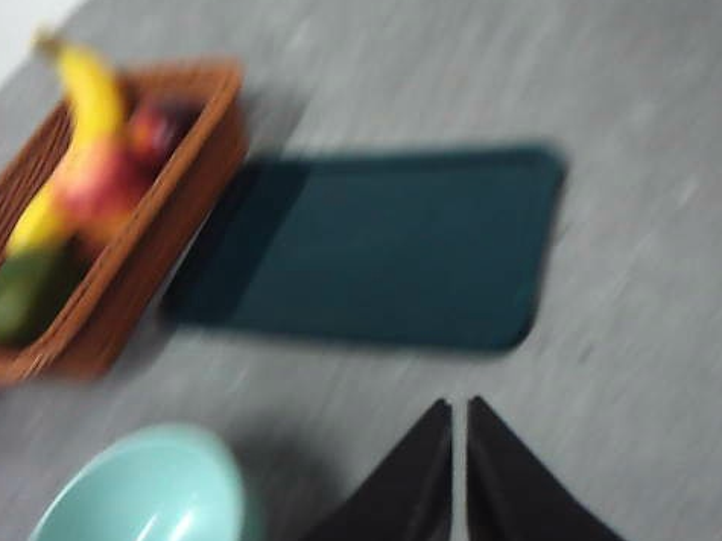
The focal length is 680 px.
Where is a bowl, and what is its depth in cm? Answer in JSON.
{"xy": [126, 523], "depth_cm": 36.1}
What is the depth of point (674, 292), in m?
0.363
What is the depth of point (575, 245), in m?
0.402
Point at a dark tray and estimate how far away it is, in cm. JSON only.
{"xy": [370, 266], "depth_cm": 44.2}
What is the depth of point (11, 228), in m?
0.547
